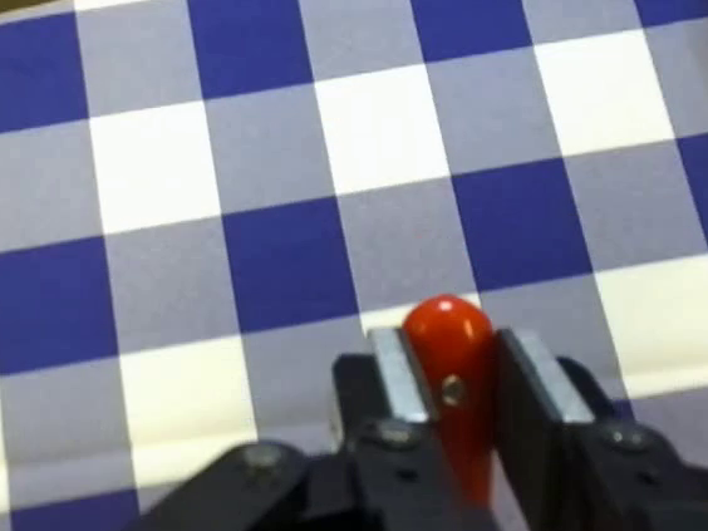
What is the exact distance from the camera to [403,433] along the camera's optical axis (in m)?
0.128

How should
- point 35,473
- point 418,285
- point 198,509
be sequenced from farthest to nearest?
point 418,285 → point 35,473 → point 198,509

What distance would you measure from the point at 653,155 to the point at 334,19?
12.4 centimetres

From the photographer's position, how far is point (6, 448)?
29.3 centimetres

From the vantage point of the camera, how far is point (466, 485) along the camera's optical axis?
0.161 m

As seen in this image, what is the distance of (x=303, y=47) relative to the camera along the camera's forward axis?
13.33 inches

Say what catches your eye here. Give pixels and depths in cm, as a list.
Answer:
- spoon (451, 333): 16.4 cm

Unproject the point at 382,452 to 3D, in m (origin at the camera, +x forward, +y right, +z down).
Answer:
(0.124, 0.004, 0.025)

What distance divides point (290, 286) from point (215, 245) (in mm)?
30

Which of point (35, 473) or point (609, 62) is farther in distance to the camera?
point (609, 62)

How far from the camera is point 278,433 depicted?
30.0 cm

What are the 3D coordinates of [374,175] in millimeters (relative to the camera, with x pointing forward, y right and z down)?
(327, 7, -32)

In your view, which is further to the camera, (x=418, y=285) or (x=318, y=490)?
(x=418, y=285)

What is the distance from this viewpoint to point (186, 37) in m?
0.337

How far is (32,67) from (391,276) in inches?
5.97

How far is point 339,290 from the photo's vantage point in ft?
1.031

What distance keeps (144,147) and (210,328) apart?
70 mm

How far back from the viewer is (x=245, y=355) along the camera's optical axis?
30.6 cm
